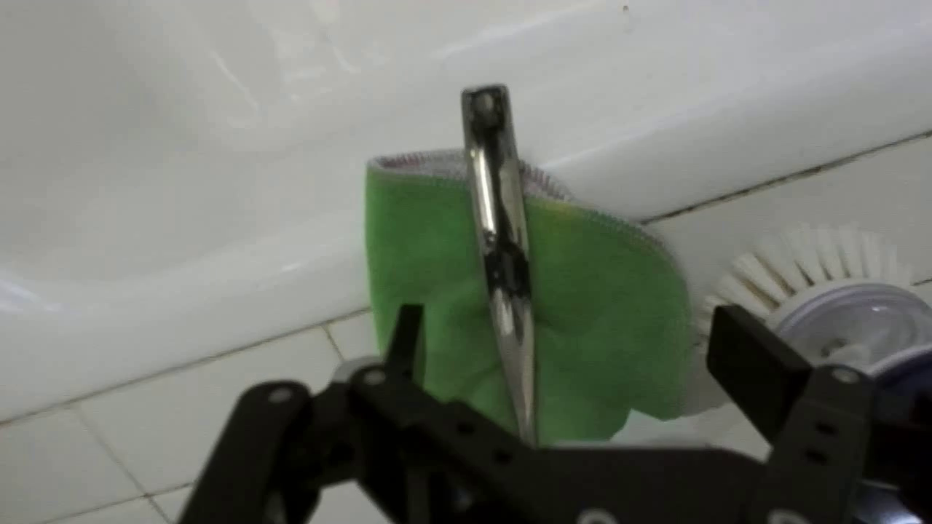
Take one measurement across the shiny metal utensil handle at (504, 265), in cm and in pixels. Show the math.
Physical size ≈ 1.4 cm
Edge pixels: (484, 268), (529, 262)
Apparent size = √((529 − 484)² + (268 − 262)²) = 45 px
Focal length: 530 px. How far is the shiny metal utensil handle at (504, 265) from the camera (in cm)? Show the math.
Depth = focal length × physical size ÷ apparent size = 530 × 1.4 ÷ 45 = 16.5 cm
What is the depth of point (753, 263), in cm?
18.3
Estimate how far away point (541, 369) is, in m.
0.18
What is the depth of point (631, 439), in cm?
17.6
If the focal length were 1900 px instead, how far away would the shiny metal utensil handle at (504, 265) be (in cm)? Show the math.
Depth = focal length × physical size ÷ apparent size = 1900 × 1.4 ÷ 45 = 59.1 cm
